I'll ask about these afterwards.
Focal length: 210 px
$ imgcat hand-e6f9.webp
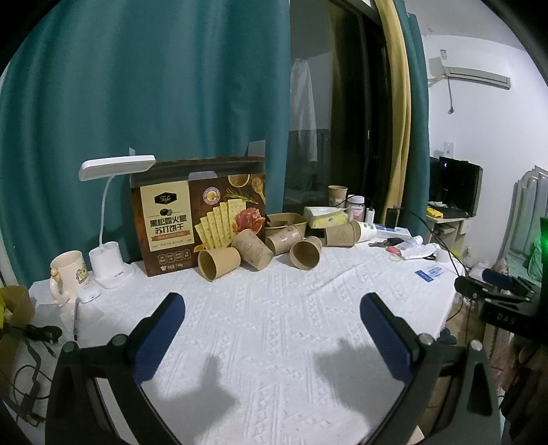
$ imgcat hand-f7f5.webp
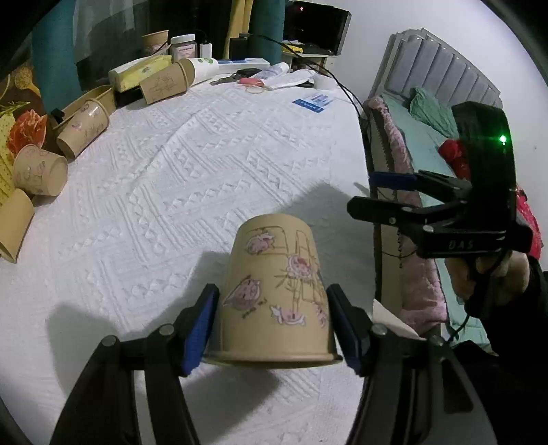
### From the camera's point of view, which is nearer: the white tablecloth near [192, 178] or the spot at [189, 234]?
The spot at [189, 234].

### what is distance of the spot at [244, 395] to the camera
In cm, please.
About 11.1 cm.

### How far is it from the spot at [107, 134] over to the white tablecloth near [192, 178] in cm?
About 22.6 cm.

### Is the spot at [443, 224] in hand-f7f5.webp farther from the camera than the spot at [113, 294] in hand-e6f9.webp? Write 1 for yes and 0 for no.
0

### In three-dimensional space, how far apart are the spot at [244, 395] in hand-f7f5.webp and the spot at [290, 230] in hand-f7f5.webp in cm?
About 11.5 cm.

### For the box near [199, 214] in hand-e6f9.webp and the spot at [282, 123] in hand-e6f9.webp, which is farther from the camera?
The spot at [282, 123] in hand-e6f9.webp.

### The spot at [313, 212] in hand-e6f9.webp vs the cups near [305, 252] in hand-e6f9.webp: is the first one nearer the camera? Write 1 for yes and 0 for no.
0

